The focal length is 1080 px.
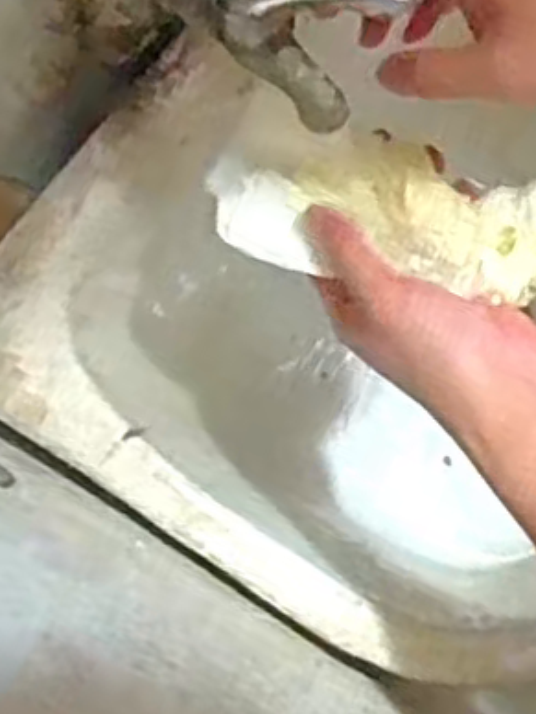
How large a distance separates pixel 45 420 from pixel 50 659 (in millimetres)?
210

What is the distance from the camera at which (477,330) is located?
0.44 m

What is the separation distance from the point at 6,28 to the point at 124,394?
0.653ft

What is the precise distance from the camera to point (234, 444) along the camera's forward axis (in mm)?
783

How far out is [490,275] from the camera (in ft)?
1.56

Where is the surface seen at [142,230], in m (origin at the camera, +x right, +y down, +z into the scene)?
(-0.067, -0.069, 0.593)

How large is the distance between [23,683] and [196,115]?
312 millimetres

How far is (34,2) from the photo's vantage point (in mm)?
521

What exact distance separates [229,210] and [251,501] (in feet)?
0.67

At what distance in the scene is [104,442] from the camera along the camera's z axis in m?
0.58

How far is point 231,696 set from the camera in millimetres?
454

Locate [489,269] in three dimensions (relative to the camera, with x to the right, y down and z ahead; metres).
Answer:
(0.099, -0.039, 0.477)

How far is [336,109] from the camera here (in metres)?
0.42

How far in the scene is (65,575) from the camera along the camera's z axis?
1.547ft

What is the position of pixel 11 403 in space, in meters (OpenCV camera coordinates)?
(-0.127, 0.022, 0.573)

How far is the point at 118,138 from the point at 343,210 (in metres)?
0.14

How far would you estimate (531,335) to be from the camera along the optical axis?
45.1 cm

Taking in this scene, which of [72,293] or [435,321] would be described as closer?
[435,321]

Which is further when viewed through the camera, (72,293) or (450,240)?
(72,293)

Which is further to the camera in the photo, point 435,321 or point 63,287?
point 63,287

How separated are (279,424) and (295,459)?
28mm
